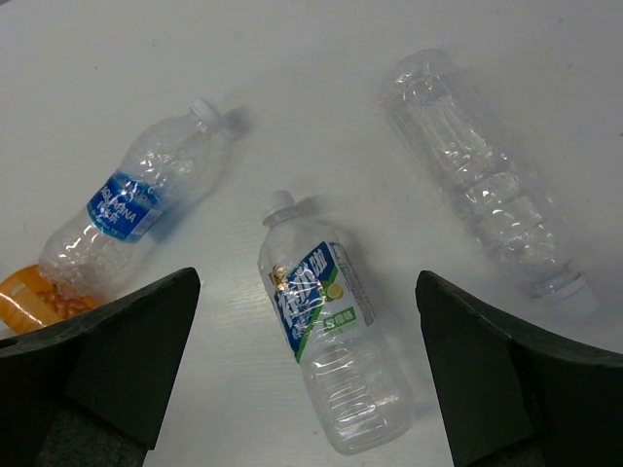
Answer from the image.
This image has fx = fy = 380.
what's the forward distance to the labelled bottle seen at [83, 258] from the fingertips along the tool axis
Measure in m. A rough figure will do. It's 0.12 metres.
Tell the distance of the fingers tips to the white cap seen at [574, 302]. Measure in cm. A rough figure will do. Around 20 centimetres to the white cap seen at [574, 302].
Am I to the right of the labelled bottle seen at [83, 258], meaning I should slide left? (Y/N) Y
